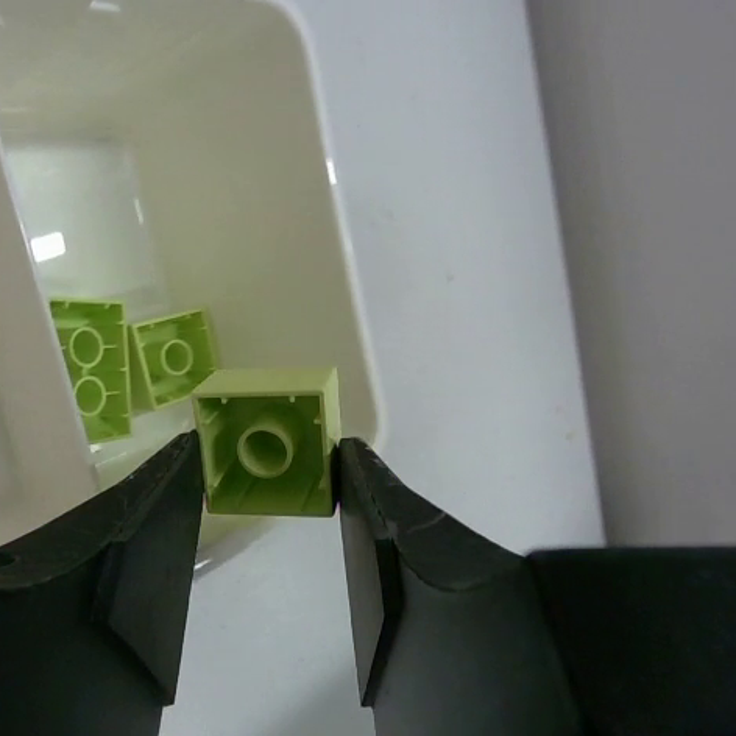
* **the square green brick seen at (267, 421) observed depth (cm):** 14.0
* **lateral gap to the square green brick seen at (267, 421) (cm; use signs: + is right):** -0.3
